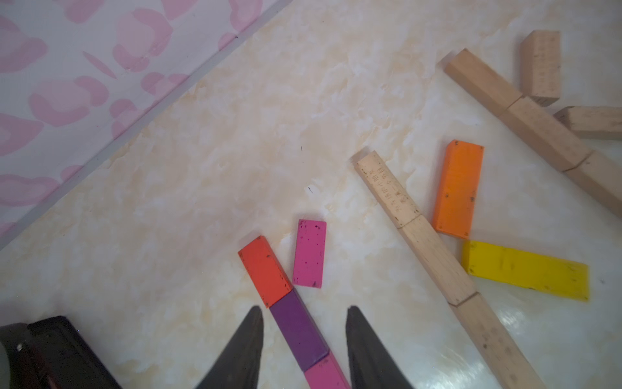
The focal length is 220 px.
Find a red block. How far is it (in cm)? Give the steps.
Pixel: (264, 269)
Opposite edges: (251, 278), (279, 263)
Apparent span = sqrt((279 - 251)^2 + (278 - 263)^2) = 32 px
Actual span: about 3.2 cm
Distance from the camera = focal length * actual span / apparent span = 220 * 3.2 / 32 = 22.0 cm
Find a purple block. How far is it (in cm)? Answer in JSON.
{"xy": [297, 333], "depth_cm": 20.5}
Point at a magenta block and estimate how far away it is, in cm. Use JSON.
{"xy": [325, 373], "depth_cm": 19.5}
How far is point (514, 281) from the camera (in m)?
0.189
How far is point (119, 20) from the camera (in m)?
0.237
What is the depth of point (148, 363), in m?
0.230
